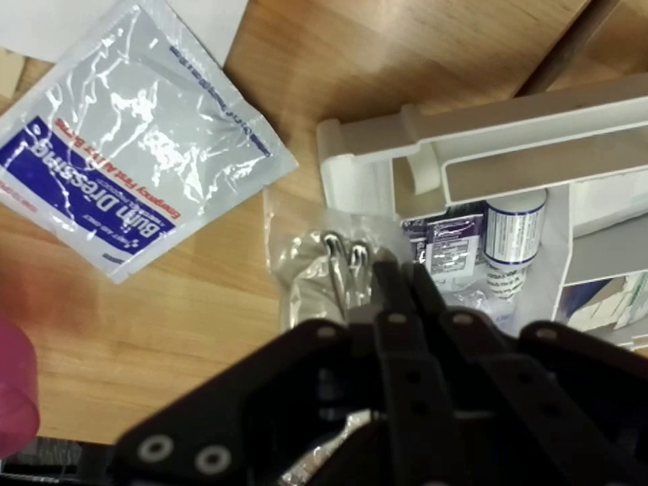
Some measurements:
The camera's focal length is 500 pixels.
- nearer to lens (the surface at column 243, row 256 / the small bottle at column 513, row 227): The small bottle at column 513, row 227.
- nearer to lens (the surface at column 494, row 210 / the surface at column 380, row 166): The surface at column 380, row 166.
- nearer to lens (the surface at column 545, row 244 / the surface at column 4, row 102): The surface at column 4, row 102.
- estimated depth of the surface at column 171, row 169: 9.9 inches.
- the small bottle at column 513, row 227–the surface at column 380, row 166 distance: 3.6 inches.
